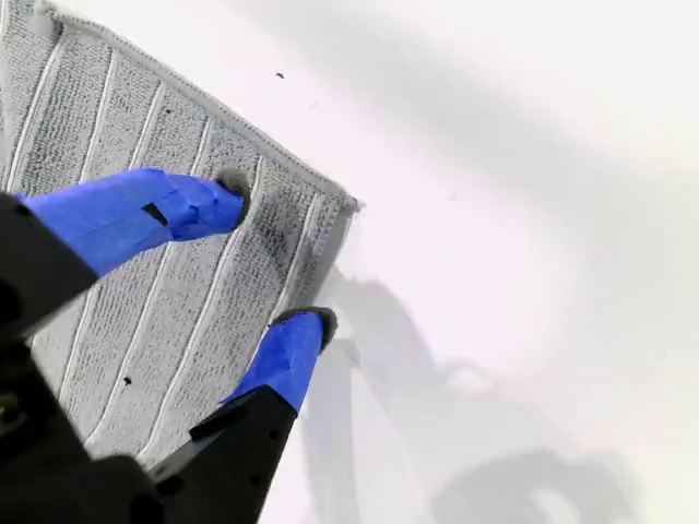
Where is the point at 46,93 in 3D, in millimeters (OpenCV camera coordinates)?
(-104, -57, 168)

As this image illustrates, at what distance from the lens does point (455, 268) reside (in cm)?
14.7

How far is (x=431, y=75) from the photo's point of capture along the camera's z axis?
0.136 metres

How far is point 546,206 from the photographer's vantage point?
137 millimetres

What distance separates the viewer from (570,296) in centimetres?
14.0

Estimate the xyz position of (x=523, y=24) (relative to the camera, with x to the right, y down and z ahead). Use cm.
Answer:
(4.4, -6.1, 12.7)

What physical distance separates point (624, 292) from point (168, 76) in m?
0.152

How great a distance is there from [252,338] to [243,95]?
0.082 metres

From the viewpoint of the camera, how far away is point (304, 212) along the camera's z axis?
0.513 ft

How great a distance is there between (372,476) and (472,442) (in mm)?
35

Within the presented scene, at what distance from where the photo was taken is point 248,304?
171mm

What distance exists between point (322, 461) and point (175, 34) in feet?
0.487

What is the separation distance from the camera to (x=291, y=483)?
176 millimetres

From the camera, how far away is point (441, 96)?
137 mm

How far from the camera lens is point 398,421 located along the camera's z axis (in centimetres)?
16.1

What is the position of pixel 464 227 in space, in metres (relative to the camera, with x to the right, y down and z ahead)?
(0.033, -0.010, 0.144)

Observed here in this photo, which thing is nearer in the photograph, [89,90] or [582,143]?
[582,143]

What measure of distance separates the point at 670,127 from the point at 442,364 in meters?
0.088

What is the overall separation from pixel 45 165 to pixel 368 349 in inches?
4.82
